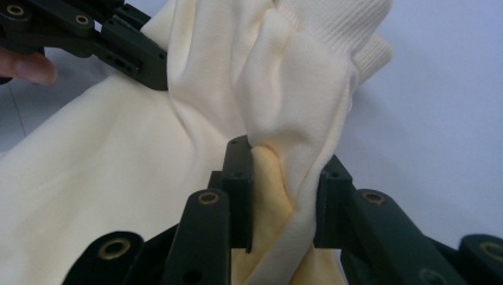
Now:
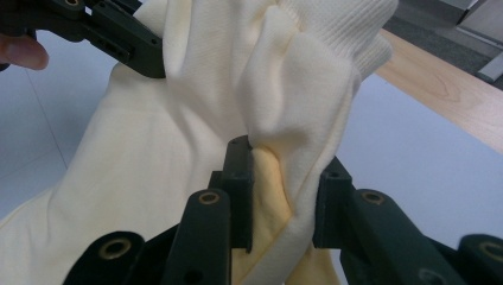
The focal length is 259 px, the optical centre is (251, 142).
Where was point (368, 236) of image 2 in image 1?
on the gripper
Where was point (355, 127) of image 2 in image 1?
[412, 33]
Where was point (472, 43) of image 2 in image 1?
out of view
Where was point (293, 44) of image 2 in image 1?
moved
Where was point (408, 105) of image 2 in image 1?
out of view
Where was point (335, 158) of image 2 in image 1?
on the gripper
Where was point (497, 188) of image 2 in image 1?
out of view
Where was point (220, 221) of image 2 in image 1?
on the gripper
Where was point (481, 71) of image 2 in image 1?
out of view
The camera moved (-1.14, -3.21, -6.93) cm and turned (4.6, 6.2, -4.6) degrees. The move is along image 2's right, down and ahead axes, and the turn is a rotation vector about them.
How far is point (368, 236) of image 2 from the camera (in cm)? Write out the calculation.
Same point in image 1: it moves with the camera, so can't triangulate
Estimated depth ≈ 5.9 cm
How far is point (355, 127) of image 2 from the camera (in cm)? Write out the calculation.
Same point in image 1: (412, 33)
Lens distortion: small
Corrected for the turn = (412, 33) rotated by (-4.6, -6.2, 4.6) degrees = (378, 73)
Parallax in y = 73 - 127 = -54 px
Pixels from centre = 73 - 142 = -69 px
Depth = (focal length × move down - pixels from centre × move ahead) / parallax = (259 × (-3.21) - (-69) × (-6.93)) / (-54) = (-831.39 - 478.17) / (-54) = -1309.56 / (-54) = 24.3 cm
